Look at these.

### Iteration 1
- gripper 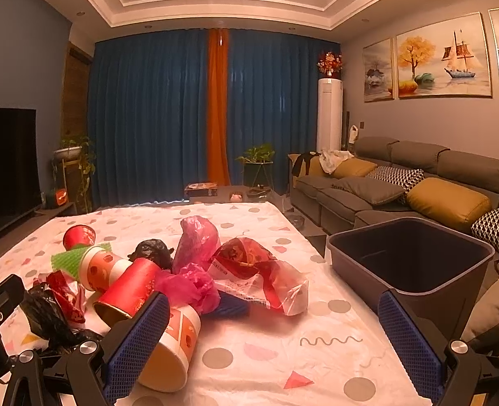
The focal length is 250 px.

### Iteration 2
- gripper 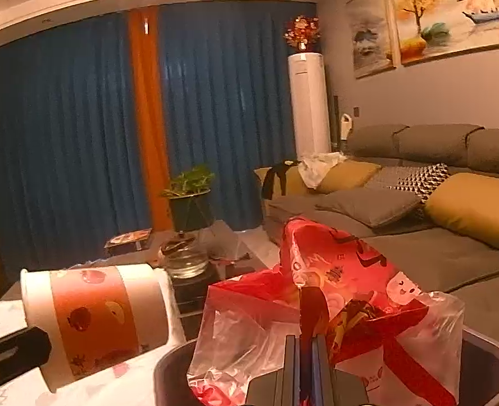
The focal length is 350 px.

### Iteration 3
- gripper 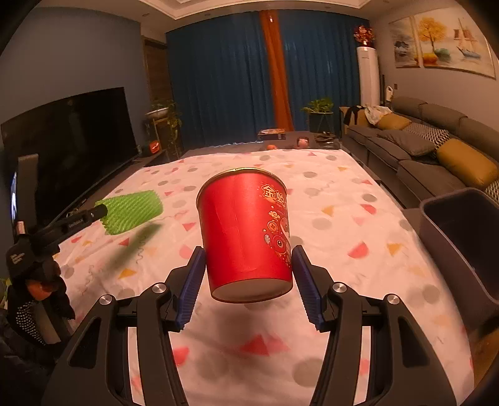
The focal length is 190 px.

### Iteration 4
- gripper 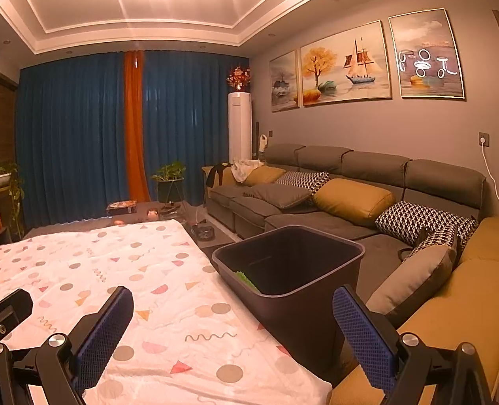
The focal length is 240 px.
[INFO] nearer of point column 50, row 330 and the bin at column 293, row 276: point column 50, row 330
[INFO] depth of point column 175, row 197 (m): 1.56
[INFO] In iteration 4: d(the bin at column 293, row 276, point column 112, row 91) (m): 3.49
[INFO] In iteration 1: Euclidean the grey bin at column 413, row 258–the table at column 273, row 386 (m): 0.41
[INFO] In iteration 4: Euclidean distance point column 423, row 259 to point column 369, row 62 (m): 2.09
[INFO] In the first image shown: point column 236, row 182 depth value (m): 3.54
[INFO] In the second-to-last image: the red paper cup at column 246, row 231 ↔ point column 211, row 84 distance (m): 3.43
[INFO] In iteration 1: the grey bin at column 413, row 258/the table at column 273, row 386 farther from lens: grey bin
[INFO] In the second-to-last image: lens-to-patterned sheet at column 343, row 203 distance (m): 0.33
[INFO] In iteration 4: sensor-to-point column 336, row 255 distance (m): 0.48
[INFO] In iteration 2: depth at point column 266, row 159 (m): 3.56
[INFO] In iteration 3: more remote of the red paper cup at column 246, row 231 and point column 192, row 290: red paper cup at column 246, row 231
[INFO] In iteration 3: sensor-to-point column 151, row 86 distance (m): 2.25
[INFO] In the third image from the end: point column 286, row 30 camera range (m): 3.35
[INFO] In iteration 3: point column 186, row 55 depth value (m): 2.50
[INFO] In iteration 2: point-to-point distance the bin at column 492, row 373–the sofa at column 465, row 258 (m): 1.20
